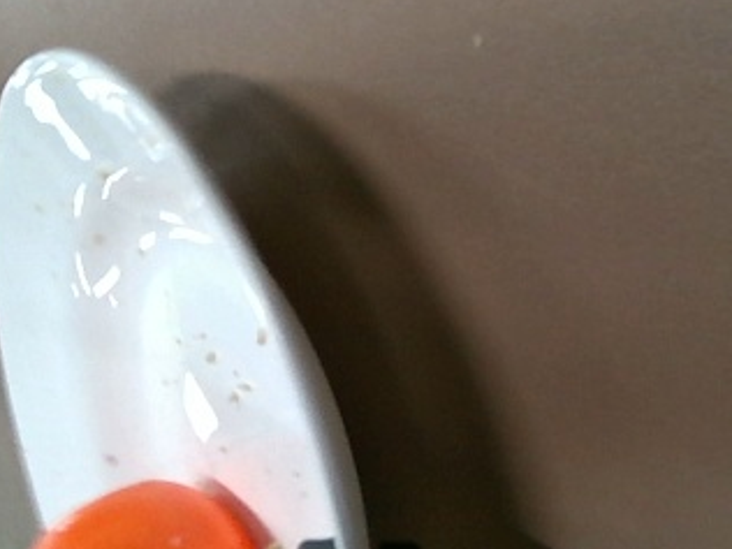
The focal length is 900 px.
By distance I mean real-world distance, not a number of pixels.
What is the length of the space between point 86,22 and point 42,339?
0.098 metres

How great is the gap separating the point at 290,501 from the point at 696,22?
0.147 meters

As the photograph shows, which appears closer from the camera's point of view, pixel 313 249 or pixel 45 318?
pixel 313 249

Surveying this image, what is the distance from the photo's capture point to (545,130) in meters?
0.134

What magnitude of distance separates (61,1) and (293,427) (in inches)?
6.71

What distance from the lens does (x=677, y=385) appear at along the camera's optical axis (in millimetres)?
124

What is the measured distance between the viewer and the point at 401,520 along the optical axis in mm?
192

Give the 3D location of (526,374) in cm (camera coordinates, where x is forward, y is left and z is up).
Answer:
(14.9, -2.7, -1.7)

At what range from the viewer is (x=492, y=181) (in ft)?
0.478

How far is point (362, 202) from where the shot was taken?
178 millimetres

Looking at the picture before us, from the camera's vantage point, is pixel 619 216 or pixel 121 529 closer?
pixel 619 216

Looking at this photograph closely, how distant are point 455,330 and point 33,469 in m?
0.202

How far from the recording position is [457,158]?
0.151m

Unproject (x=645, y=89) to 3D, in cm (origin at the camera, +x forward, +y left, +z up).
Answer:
(11.7, -3.7, 2.5)

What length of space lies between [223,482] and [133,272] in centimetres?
6.2

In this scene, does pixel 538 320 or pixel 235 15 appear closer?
pixel 538 320

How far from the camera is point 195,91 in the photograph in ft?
0.745

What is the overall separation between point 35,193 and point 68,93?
0.045 metres

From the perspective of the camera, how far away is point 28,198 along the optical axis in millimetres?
253

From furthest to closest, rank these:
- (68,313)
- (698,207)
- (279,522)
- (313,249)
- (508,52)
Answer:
(68,313) > (279,522) > (313,249) > (508,52) > (698,207)

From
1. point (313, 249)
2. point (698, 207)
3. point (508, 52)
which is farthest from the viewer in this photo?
point (313, 249)

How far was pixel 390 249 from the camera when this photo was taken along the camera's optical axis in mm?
174

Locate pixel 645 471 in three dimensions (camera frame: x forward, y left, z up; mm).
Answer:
(132, -42, -30)
